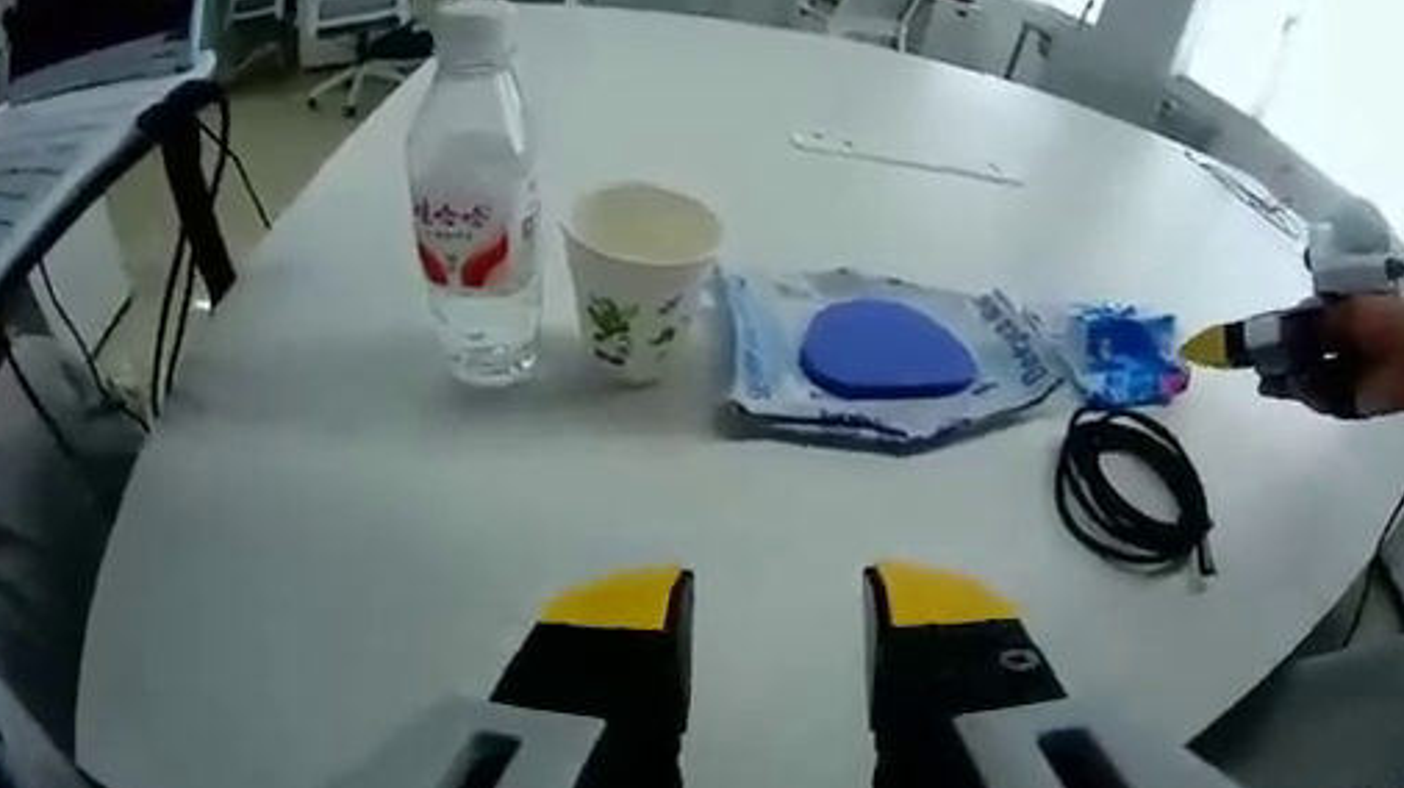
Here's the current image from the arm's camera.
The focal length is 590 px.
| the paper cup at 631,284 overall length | 3.6 inches |
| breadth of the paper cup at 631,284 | 2.4 inches |
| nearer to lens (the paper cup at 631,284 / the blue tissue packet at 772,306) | the paper cup |
